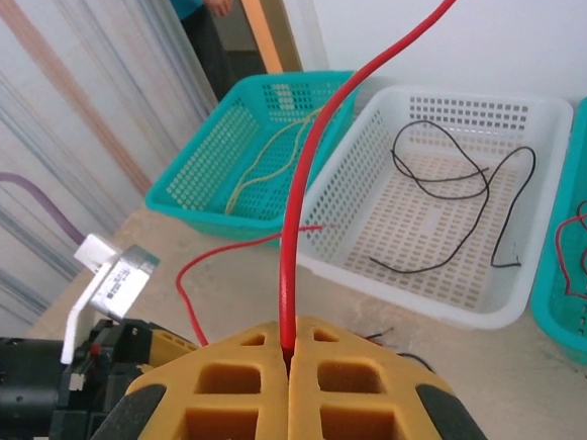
Width-wise, the white basket at (388, 222) comes in at 26 cm.
Straight-line distance, the white basket at (388, 222) to the teal basket at (579, 324): 25 cm.
The z-distance from the camera to the white basket at (388, 222) is 57 cm.
Looking through the camera, the teal basket at (579, 324) is about 42 cm away.
